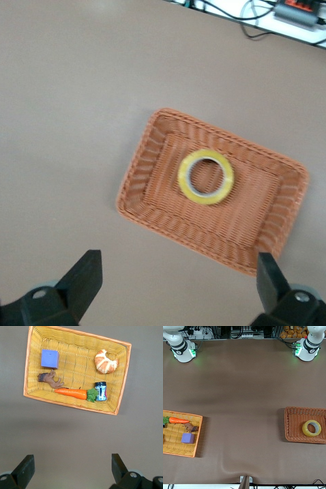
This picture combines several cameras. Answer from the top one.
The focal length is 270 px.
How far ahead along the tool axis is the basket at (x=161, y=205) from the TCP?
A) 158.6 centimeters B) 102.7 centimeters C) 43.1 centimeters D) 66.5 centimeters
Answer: C
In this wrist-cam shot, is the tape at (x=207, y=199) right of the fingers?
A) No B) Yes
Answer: B
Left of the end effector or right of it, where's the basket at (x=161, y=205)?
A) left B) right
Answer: A
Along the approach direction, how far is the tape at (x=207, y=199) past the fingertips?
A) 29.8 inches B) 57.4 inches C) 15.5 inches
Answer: C
